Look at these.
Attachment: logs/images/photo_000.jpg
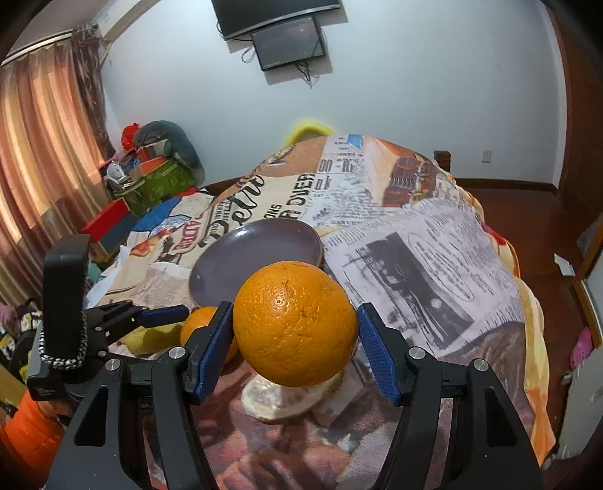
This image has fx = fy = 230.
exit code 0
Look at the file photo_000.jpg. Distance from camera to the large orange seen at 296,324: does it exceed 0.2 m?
Nope.
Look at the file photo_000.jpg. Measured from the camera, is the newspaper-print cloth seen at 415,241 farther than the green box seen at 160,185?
Nope.
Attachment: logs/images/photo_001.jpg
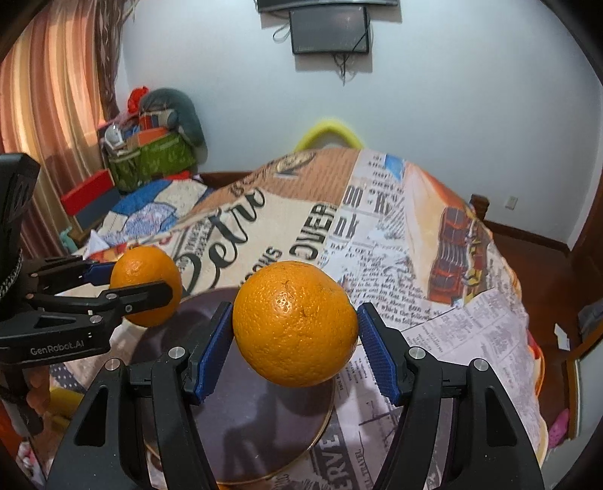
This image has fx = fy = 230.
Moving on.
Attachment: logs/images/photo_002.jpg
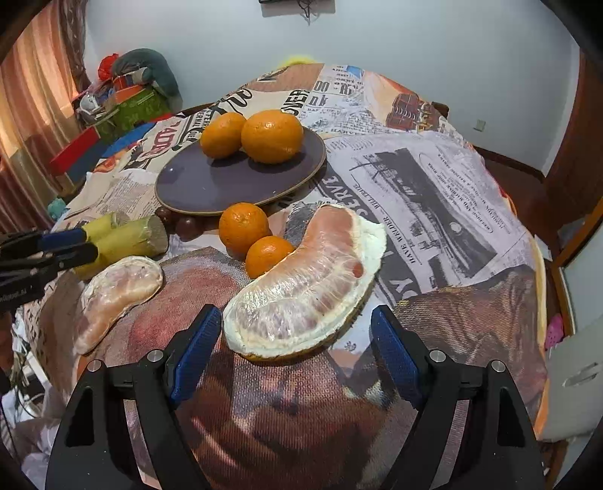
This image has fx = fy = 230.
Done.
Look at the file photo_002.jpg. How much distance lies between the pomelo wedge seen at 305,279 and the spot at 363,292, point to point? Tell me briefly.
Best guess: 0.03 m.
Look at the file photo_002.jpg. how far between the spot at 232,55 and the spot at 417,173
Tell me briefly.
1.50 m or so.
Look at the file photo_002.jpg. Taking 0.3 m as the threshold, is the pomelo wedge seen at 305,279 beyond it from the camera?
Nope.
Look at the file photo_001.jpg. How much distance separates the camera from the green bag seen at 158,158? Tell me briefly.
The depth is 1.24 m.
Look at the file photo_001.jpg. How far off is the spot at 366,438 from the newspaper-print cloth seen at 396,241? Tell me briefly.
Roughly 0.27 m.
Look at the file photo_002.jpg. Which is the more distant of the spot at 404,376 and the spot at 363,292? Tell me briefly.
That's the spot at 363,292.
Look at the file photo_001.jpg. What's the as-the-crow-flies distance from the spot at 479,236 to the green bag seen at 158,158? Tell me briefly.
1.62 m or so.
